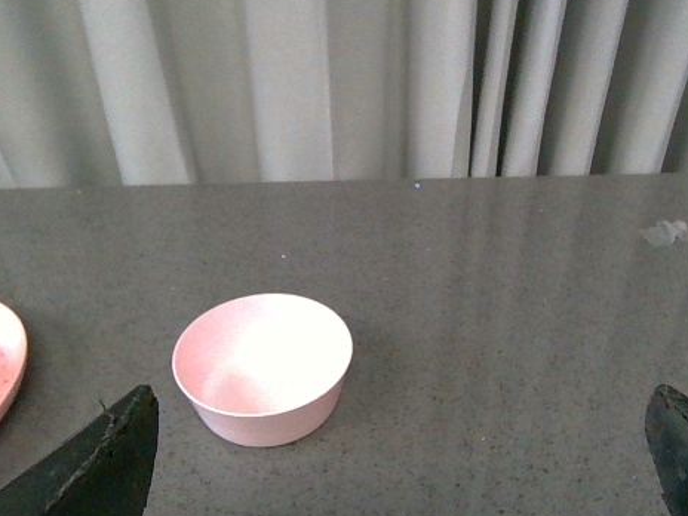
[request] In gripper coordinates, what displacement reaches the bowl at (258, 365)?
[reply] You'd move 8.1 cm left, 21.7 cm down and 27.5 cm forward.
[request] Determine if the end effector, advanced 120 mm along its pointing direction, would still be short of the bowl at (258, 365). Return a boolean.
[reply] True
